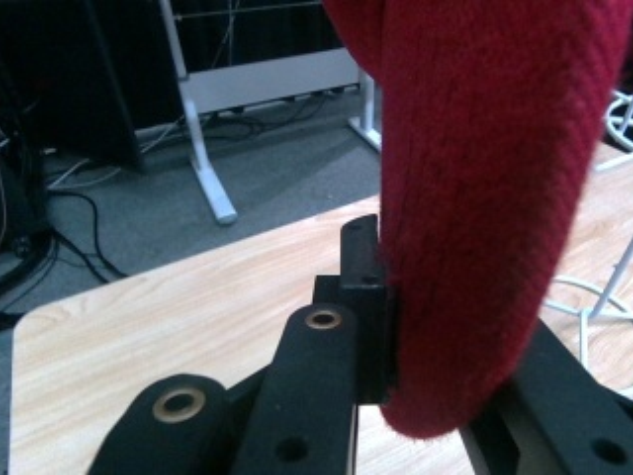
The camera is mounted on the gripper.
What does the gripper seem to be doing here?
Holding a red fuzzy item above a table

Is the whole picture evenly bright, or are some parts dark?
Some parts are dark, especially the background

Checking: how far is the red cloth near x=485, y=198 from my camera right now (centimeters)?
5 centimetres.

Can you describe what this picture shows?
A black gripper holds a red, fuzzy, fabric-like item over a light wooden table, with cables and metal table legs on a grey floor behind it.

